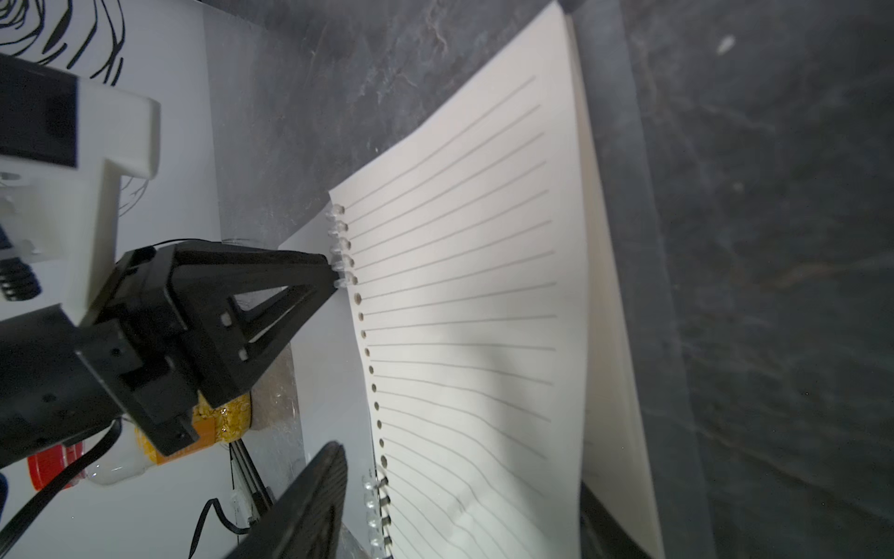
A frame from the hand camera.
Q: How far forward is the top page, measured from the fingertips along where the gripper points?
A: 4.3 cm
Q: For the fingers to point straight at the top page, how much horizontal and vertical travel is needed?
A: 0.9 cm to the right, then 2.6 cm up
